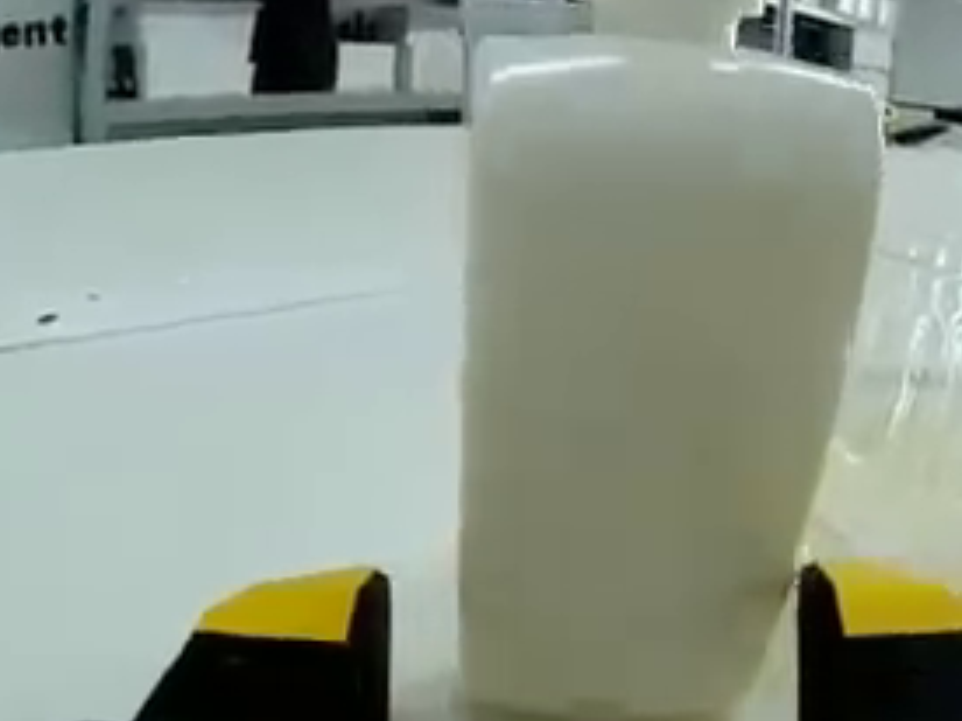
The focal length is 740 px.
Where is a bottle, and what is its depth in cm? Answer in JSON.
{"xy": [676, 194], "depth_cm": 9.3}
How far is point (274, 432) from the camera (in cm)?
21.0
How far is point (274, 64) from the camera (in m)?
2.120
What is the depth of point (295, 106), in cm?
198.4
